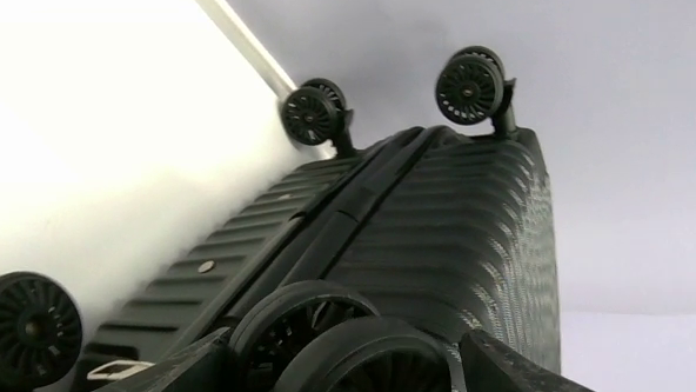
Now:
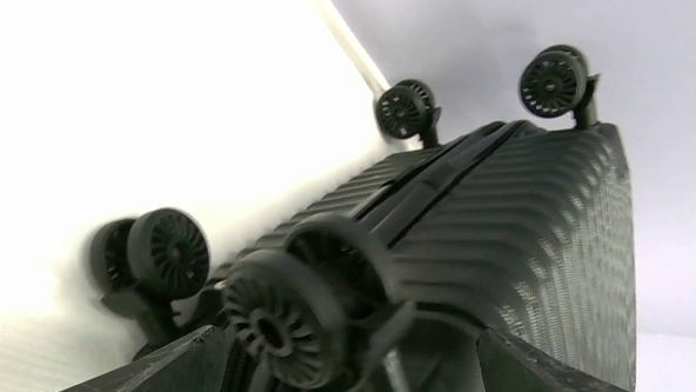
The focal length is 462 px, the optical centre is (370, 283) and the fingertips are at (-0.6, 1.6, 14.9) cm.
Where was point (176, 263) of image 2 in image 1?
[33, 341]
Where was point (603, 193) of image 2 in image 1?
[530, 207]
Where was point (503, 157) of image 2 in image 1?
[426, 170]
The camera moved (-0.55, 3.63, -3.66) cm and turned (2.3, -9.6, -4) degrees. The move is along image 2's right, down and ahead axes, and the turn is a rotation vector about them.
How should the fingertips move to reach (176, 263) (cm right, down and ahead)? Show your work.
Match in image 1: (33, 341)
Lens distortion: small
Corrected for the turn = (33, 341) rotated by (-2.3, 9.6, 4) degrees = (135, 334)
Disparity in y = 334 - 263 = 71 px
Pixels from centre = 334 - 283 = 51 px
Depth = (focal length × move down - pixels from centre × move ahead) / disparity = (462 × 3.63 - 51 × (-3.66)) / 71 = (1677.06 - (-186.66)) / 71 = 1863.72 / 71 = 26.2 cm
Right of the camera = (x - centre x) × depth / focal length = (176 - 370) × 26.2 / 462 = -11.0 cm
Down from the camera = (y - centre y) × depth / focal length = (263 - 283) × 26.2 / 462 = -1.1 cm
Offset = (right, down, depth) - fingertips = (-11.0, -1.1, 26.2) - (-0.6, 1.6, 14.9) = (-10.4, -2.7, 11.3) cm
Between the fingers? no
